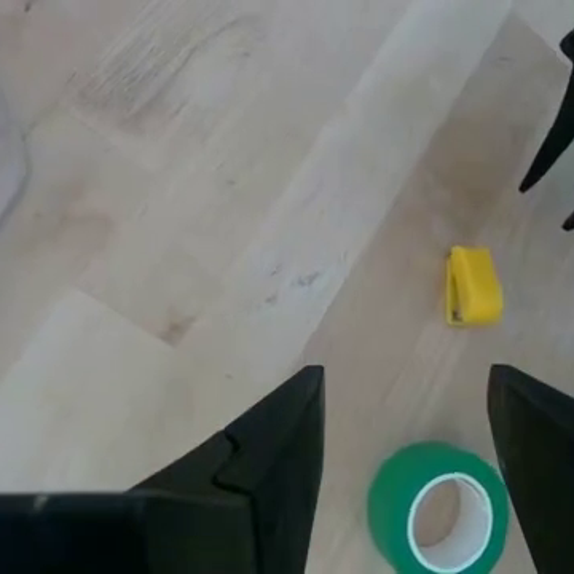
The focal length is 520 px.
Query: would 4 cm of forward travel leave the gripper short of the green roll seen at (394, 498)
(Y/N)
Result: Y
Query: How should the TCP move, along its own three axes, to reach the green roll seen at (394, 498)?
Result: right: 0.6 cm, down: 10.5 cm, forward: 8.4 cm
